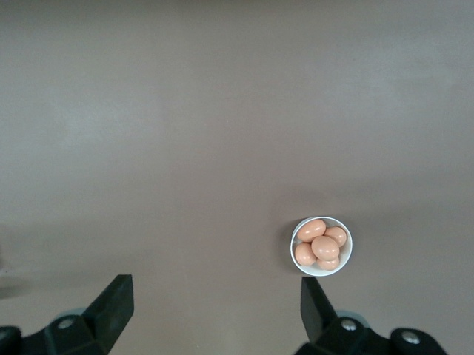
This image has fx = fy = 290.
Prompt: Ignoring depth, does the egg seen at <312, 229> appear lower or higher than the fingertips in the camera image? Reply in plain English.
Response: In the camera image, the egg seen at <312, 229> appears higher than the fingertips.

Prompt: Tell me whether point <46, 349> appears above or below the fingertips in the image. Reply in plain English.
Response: In the image, point <46, 349> is below the fingertips.

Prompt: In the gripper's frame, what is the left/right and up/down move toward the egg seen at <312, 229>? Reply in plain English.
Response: The sideways and vertical offset from the gripper's axis to the egg seen at <312, 229> is 154 millimeters to the right and 82 millimeters down.

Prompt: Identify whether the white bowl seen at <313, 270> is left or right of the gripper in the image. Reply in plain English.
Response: Hmm, right.

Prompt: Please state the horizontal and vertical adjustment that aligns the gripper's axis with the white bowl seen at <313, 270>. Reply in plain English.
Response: You'd move 159 millimeters to the right and 162 millimeters down.

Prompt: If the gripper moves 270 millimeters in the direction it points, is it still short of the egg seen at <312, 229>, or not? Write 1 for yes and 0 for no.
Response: 1

